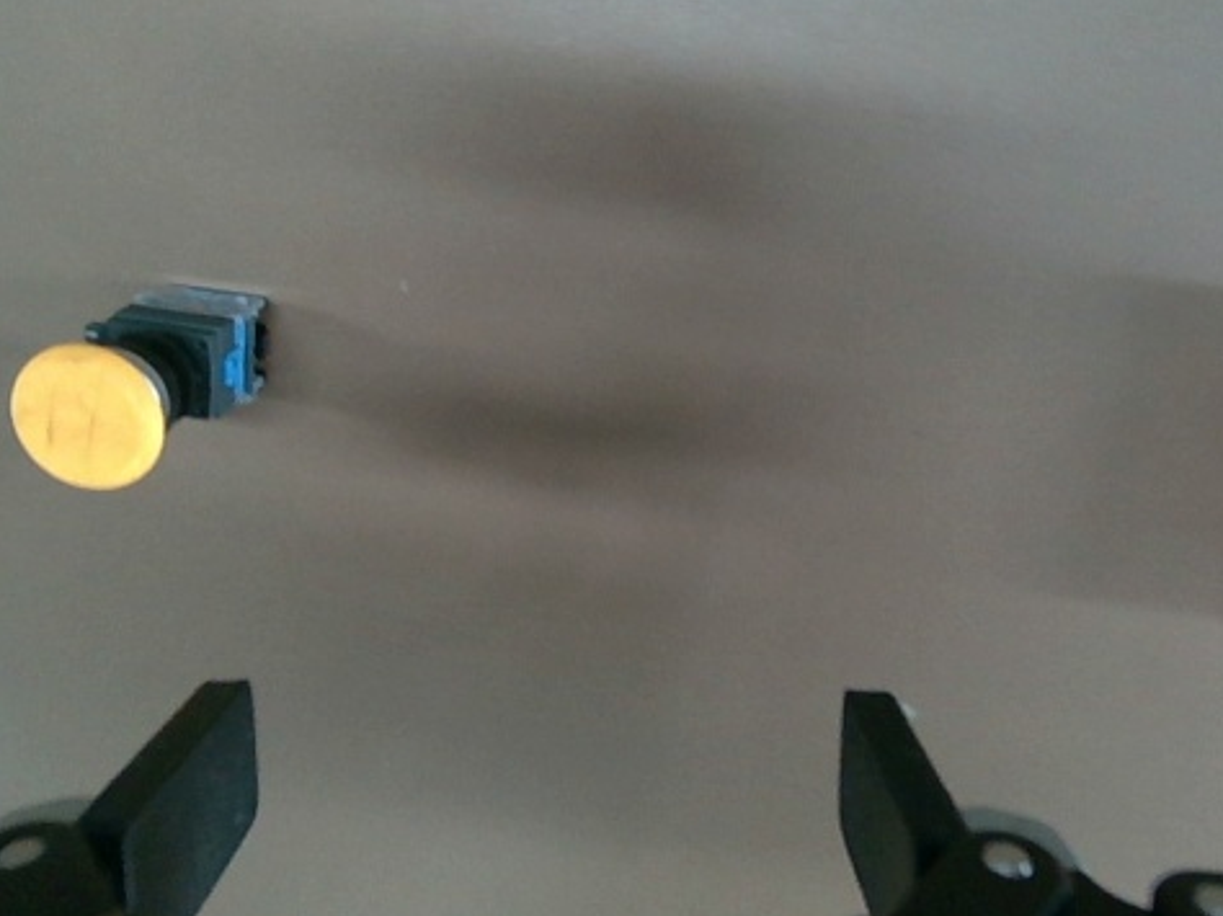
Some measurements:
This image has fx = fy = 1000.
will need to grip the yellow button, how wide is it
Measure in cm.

3.9

